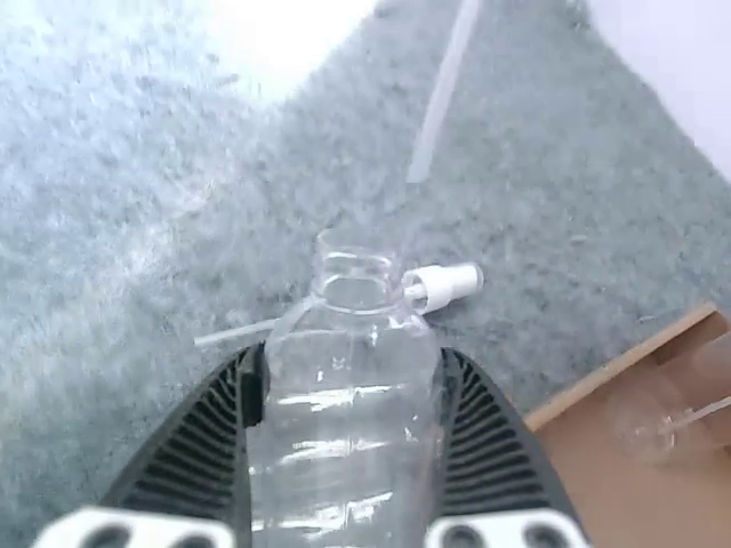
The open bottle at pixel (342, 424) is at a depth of 12.6 centimeters.
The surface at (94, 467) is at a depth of 19.7 centimeters.
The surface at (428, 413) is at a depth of 12.8 centimeters.
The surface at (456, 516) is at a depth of 8.2 centimeters.
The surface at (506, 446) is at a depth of 9.7 centimeters.
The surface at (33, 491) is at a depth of 18.7 centimeters.
